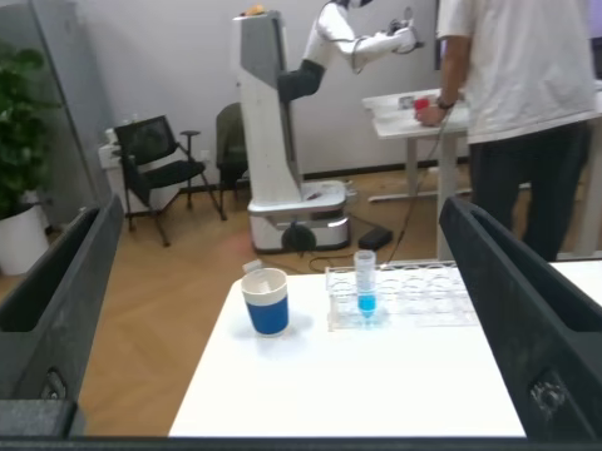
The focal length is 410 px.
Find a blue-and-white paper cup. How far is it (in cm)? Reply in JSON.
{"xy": [264, 283], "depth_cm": 66.7}
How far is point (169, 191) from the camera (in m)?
3.676
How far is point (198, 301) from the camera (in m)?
2.101
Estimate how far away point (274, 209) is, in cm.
230.0
